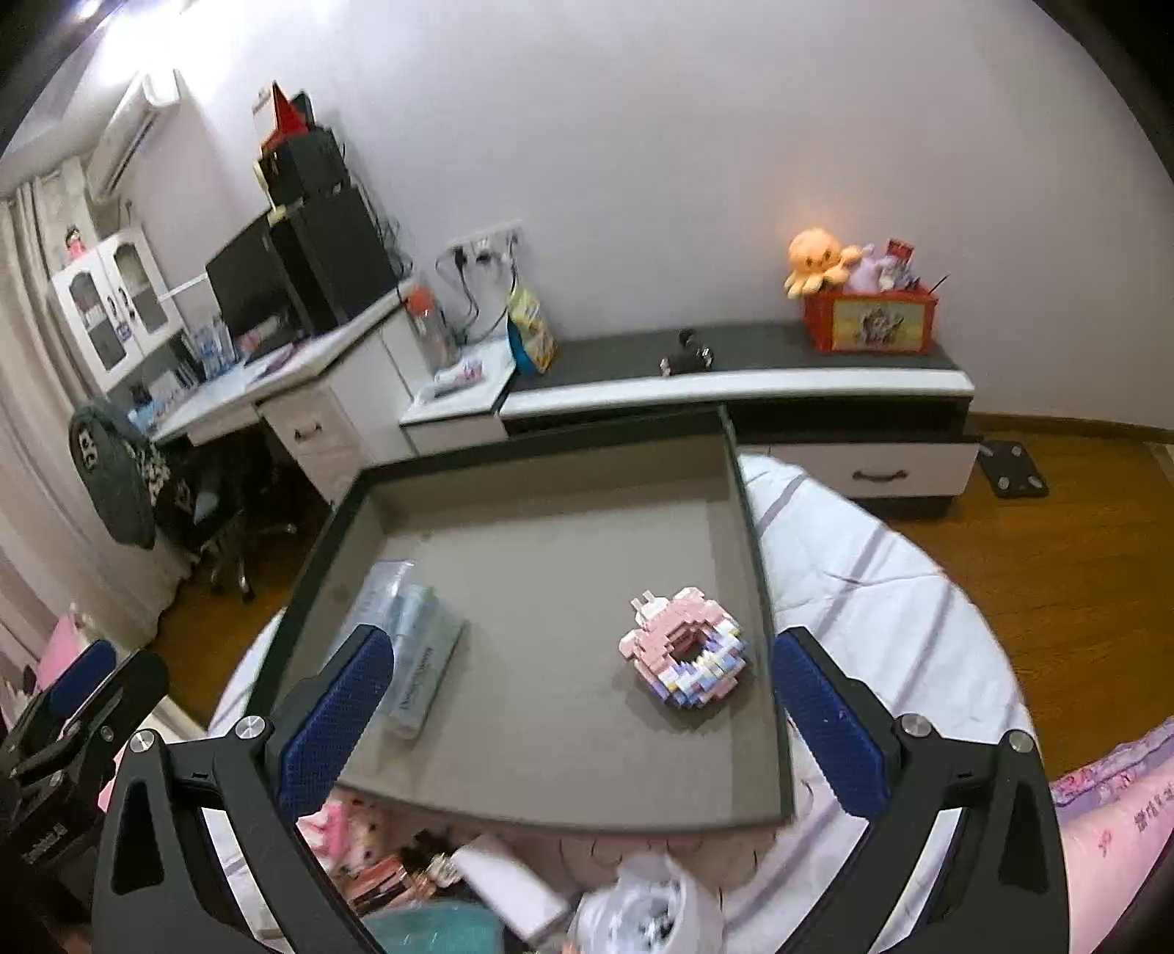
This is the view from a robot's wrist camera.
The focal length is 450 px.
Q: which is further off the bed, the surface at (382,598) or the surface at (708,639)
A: surface at (382,598)
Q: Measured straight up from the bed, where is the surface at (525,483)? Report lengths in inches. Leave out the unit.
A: 0.7
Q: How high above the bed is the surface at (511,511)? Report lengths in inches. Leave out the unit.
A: 0.0
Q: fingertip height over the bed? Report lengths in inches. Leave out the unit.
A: 4.3
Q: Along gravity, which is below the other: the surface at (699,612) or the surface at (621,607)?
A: surface at (621,607)
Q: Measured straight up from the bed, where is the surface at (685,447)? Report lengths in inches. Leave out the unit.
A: 1.1
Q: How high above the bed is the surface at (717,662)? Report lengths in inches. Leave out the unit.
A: 1.0
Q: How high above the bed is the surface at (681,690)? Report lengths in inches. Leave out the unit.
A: 1.0
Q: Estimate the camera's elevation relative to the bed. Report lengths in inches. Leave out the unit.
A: 8.7
